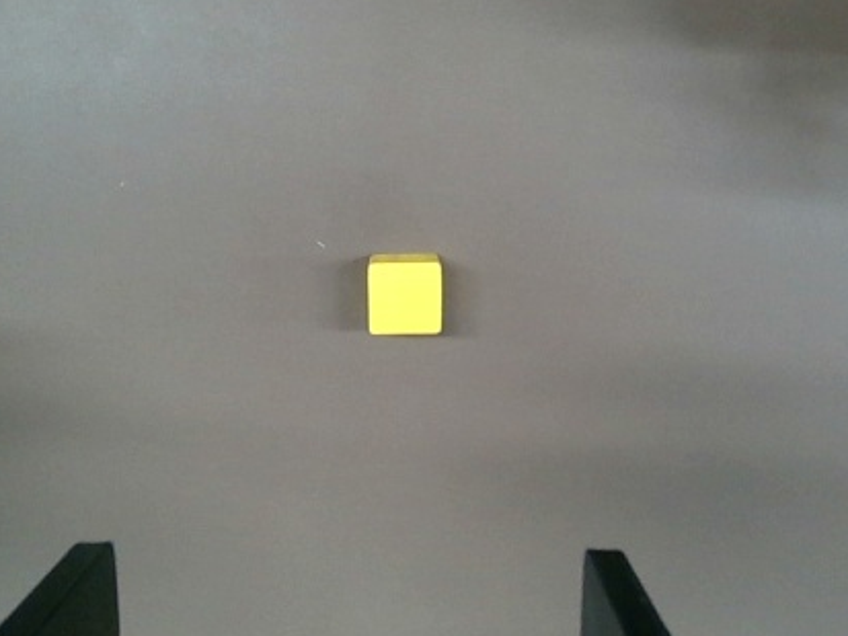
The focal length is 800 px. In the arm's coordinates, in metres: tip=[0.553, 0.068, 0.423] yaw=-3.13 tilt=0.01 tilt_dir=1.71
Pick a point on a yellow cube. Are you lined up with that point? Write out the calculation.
Yellow cube: pixel (401, 277)
Where the gripper would land: (387, 297)
Error right in the image ~ 0.010 m
Error up in the image ~ 0.013 m
Image right, in the arm's axes = (cos(yaw), sin(yaw)) = (cos(-3.13), sin(-3.13)) = (-1.000, -0.012)
Image up, in the arm's axes = (-sin(yaw), cos(yaw)) = (0.012, -1.000)
Move = error right * image right + error up * image up = 0.010 * (-1.000, -0.012) + 0.013 * (0.012, -1.000) = (-0.010, -0.013) m
New position = tip + move = (0.553, 0.068) + (-0.010, -0.013) = (0.543, 0.055) m
Distance to move = sqrt((-0.010)**2 + (-0.013)**2) = 0.016 m
Lined up (within 0.02 m)? 0.016 < 0.02, so yes
